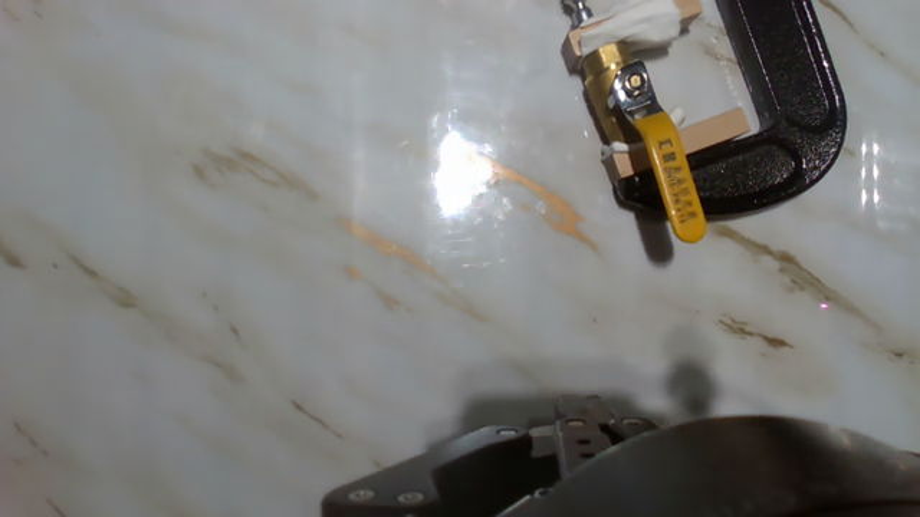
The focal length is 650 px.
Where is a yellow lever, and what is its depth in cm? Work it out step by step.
Position in the image: (656, 128)
Opposite edges: (651, 115), (697, 240)
Span in the image = sqrt((697 - 651)^2 + (240 - 115)^2) = 133 px
Actual span ≈ 6.7 cm
Depth = focal length * actual span / span in the image = 650 * 6.7 / 133 = 32.7 cm
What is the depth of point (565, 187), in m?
0.387
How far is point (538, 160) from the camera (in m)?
0.387
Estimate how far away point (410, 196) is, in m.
0.386
